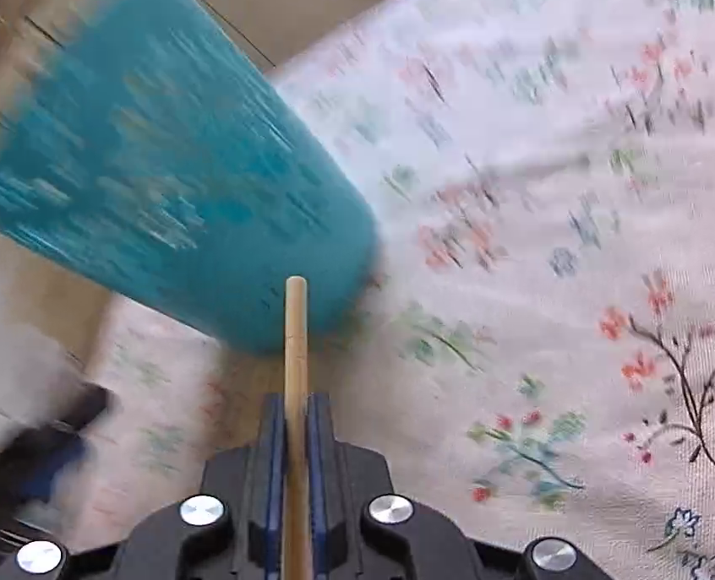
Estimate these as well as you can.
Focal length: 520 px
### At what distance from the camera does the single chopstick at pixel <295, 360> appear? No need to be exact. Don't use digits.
five inches

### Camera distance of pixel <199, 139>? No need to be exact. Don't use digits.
seven inches

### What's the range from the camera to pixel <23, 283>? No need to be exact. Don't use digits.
forty-eight inches

